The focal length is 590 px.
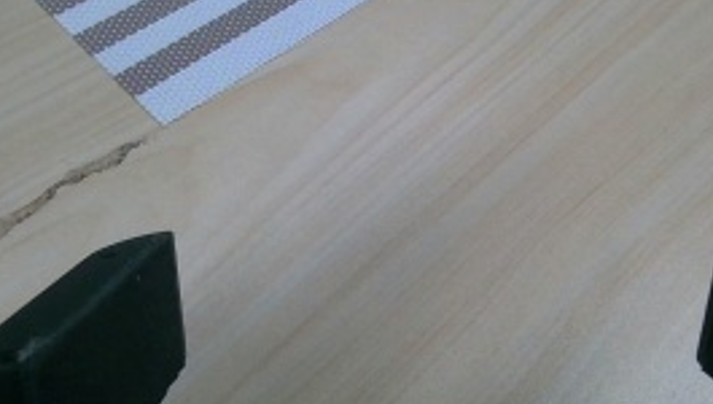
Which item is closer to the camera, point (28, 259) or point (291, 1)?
point (28, 259)

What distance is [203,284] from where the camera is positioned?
150mm

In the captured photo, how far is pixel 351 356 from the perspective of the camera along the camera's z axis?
0.14m

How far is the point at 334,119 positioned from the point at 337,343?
69 millimetres

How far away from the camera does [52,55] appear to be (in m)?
0.19

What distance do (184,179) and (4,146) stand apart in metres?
0.05

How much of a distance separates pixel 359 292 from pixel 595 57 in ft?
0.38

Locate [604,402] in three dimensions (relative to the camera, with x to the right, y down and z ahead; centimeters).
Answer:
(6.0, 4.9, 13.6)

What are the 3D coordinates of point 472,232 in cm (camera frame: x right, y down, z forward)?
(3.2, 0.9, 15.9)

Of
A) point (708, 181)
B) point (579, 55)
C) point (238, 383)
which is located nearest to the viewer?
point (238, 383)

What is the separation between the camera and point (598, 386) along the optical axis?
138 millimetres

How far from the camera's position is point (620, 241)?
0.16m

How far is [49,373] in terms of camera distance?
0.208 ft

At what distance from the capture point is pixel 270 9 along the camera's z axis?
20.0cm

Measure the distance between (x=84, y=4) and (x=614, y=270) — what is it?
18.5cm

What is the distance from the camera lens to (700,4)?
8.29 inches

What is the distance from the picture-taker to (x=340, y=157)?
17.0cm

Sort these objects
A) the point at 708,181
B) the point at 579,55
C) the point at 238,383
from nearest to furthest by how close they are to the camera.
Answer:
the point at 238,383 < the point at 708,181 < the point at 579,55

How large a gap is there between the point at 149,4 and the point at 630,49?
164 millimetres

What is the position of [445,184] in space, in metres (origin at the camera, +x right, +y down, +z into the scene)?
(0.026, -0.005, 0.167)

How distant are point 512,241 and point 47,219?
12.4 cm

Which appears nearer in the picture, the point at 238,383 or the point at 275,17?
the point at 238,383

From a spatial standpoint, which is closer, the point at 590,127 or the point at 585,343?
the point at 585,343
